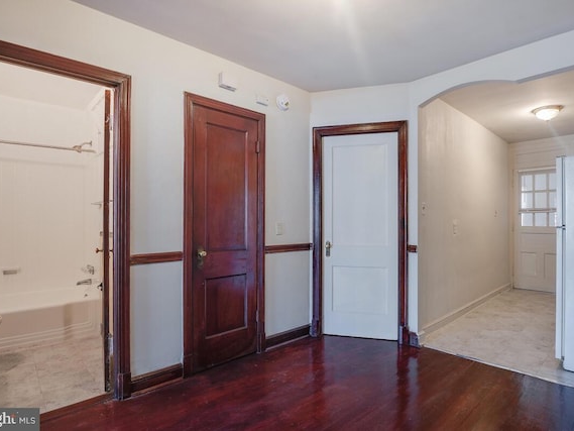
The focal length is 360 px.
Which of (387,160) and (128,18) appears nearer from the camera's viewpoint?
(128,18)

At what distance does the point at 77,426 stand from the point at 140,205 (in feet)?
4.36

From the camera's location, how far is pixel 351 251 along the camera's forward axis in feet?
11.6

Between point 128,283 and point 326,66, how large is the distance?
89.3 inches

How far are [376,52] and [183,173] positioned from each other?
174 centimetres

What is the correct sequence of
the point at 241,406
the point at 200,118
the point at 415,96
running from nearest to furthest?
the point at 241,406
the point at 200,118
the point at 415,96

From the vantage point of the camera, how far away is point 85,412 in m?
2.16

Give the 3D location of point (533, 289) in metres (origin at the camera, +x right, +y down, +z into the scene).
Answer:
(4.04, 1.21, 5.76)

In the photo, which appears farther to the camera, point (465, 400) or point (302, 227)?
point (302, 227)

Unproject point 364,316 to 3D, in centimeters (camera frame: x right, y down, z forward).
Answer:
(77, 100, 351)

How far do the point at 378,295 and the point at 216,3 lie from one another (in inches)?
109

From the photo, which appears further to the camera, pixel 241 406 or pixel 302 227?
pixel 302 227

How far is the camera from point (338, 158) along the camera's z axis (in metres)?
3.59

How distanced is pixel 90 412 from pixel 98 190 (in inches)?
97.0

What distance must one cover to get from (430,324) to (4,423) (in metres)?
3.40

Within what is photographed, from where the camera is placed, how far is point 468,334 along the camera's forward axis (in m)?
3.57

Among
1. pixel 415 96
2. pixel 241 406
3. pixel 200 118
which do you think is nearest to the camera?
pixel 241 406

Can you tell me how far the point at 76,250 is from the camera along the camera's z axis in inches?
162

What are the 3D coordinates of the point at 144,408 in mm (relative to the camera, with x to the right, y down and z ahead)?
(-874, 1186, 2202)

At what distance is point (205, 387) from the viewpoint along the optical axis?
249 centimetres

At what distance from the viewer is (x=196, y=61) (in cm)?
271

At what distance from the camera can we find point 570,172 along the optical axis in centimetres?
271

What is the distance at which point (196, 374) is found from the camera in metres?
2.67
